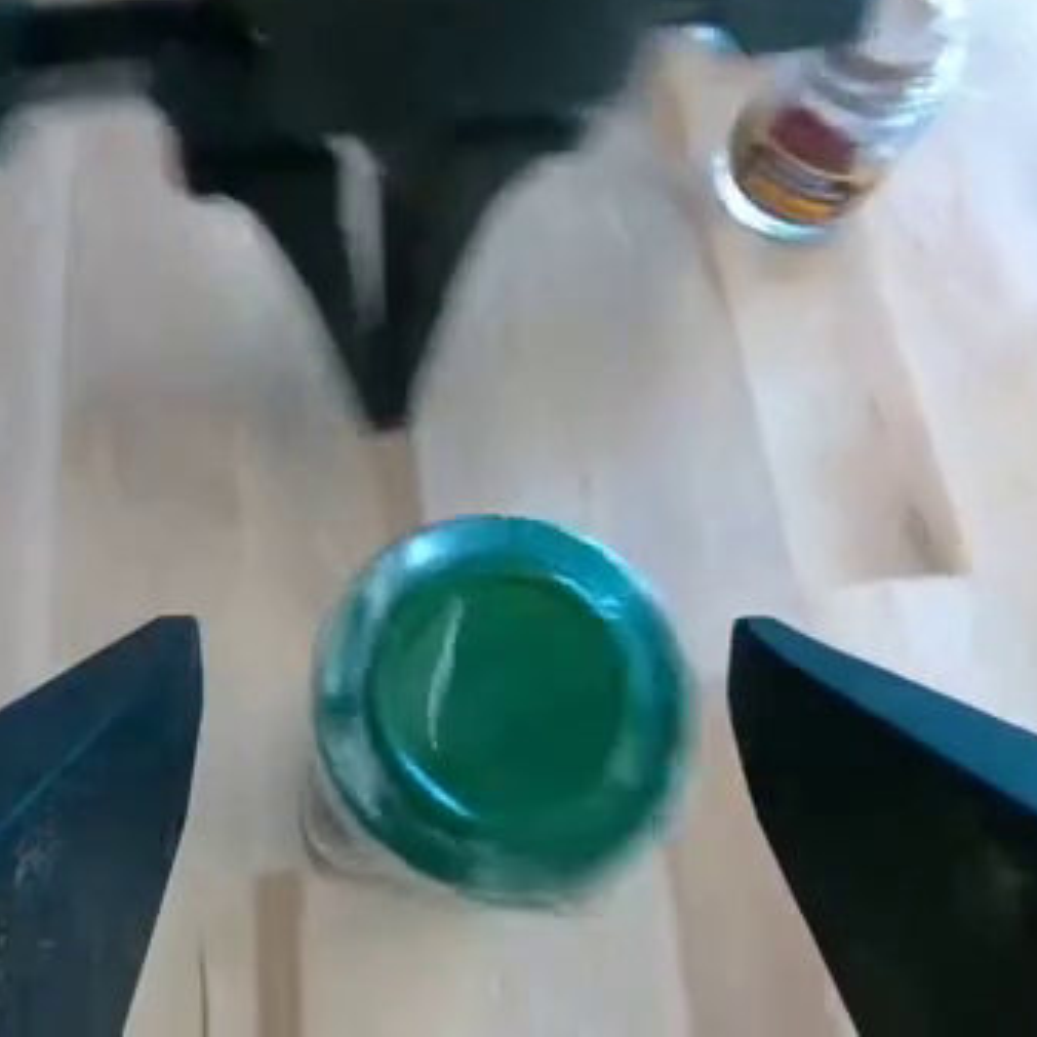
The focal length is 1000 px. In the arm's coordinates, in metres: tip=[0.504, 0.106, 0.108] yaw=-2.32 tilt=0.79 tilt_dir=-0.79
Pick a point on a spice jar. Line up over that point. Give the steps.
Spice jar: pixel (826, 127)
Going straight down, the gripper lands at: (402, 800)
Gap right in the image ≈ 0.104 m
Gap up in the image ≈ 0.157 m
Image right, in the arm's axes = (cos(yaw), sin(yaw)) = (cos(-2.32), sin(-2.32)) = (-0.681, -0.732)
Image up, in the arm's axes = (-sin(yaw), cos(yaw)) = (0.732, -0.681)
Move = gap right * image right + gap up * image up = 0.104 * (-0.681, -0.732) + 0.157 * (0.732, -0.681) = (0.044, -0.183) m
Goal = tip + move = (0.504, 0.106) + (0.044, -0.183) = (0.548, -0.077) m
Length of the move = sqrt(0.044^2 + (-0.183)^2) = 0.188 m
Lined up before moving (within 0.02 m)? 0.188 >= 0.02, so no
